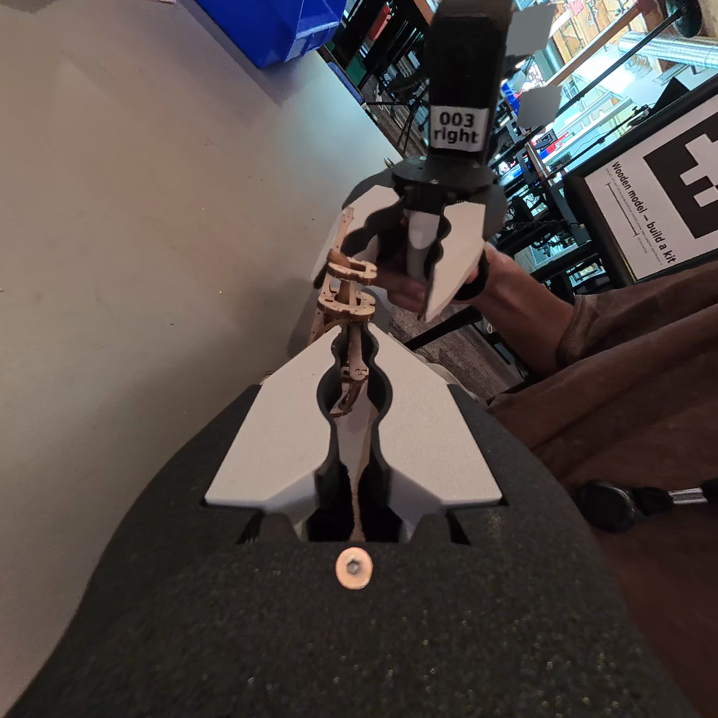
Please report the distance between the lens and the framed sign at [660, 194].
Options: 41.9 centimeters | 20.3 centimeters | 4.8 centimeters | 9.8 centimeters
41.9 centimeters
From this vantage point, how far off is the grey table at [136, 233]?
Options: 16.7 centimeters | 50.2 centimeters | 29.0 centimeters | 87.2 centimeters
16.7 centimeters
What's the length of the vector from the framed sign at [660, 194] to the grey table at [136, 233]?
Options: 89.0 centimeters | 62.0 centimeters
62.0 centimeters
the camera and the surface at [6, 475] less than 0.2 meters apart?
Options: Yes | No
Yes
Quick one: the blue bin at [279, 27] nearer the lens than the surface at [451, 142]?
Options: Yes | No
No
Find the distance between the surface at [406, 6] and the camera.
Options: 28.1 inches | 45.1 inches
45.1 inches
